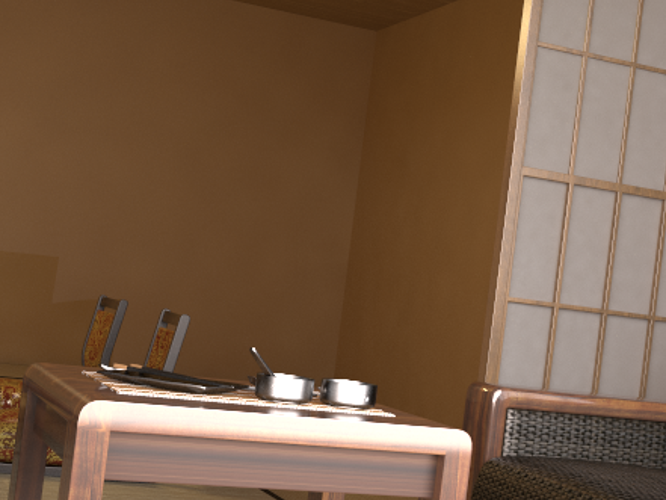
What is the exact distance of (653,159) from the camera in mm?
3859

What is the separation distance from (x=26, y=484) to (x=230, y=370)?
6851 millimetres

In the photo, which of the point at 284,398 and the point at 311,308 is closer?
the point at 284,398

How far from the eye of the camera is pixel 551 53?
3.74 metres

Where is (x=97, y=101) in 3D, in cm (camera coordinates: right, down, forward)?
(-147, -93, 865)

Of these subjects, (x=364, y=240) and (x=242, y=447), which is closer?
(x=242, y=447)

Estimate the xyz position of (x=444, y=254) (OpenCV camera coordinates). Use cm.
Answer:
(65, 3, 771)

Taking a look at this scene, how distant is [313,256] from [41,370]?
7061 mm

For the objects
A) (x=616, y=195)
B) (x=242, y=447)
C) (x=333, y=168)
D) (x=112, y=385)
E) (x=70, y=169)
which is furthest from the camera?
(x=333, y=168)

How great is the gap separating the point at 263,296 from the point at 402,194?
1255mm

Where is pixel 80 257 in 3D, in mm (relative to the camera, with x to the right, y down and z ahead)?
(-1576, 52, 8623)

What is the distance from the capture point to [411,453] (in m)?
1.85

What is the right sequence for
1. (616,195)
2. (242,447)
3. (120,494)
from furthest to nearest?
1. (120,494)
2. (616,195)
3. (242,447)

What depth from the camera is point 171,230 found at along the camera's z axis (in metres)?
8.81

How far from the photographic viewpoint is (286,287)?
907 cm

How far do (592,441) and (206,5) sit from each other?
668 cm

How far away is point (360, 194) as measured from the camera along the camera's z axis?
9.16m

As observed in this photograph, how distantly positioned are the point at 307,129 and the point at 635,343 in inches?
221

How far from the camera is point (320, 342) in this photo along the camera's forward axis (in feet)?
30.0

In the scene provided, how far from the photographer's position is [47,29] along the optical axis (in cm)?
854

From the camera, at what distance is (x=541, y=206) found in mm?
3620

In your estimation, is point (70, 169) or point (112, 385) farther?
point (70, 169)

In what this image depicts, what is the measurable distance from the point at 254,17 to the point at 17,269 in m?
2.24
